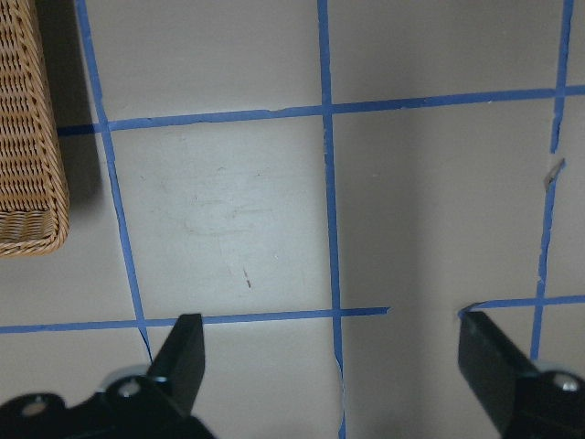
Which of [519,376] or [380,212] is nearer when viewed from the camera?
[519,376]

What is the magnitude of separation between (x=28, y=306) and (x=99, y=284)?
0.095 metres

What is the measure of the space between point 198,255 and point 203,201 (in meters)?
0.064

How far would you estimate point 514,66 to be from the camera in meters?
0.425

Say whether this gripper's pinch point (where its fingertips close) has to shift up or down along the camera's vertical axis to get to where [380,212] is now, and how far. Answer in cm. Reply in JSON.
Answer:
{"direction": "up", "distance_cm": 4.5}

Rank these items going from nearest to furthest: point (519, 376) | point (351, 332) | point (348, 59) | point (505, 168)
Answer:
point (519, 376) → point (348, 59) → point (505, 168) → point (351, 332)

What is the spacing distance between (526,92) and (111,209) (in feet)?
1.496

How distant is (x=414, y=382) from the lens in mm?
531

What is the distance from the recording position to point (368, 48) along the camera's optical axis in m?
0.423

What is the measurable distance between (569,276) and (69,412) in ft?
1.744

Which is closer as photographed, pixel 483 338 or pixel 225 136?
pixel 483 338

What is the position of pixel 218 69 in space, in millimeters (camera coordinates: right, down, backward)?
(-83, -150, -431)

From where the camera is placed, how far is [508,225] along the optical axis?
47.1cm

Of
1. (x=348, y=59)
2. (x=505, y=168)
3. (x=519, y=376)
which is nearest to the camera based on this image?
(x=519, y=376)

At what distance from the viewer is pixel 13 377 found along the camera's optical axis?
541mm

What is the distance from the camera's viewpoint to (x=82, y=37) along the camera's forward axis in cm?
42.4

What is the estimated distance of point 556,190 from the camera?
0.459 m

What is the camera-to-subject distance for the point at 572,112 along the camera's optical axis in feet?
1.430

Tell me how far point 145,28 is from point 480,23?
32.7cm

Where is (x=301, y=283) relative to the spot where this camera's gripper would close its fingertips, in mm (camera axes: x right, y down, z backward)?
(-10, 38, -337)

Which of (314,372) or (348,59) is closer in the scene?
(348,59)

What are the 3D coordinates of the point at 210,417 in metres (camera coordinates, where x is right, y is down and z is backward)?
(-0.116, 0.257, -0.551)

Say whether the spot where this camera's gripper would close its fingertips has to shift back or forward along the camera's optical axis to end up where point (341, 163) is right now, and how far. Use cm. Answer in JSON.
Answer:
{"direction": "forward", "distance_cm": 29.6}

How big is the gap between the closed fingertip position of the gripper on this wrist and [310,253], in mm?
326

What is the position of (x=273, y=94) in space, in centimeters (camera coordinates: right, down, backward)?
(-2.7, -12.6, -43.7)

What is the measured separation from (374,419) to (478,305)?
0.653 feet

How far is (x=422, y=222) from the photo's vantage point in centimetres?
47.2
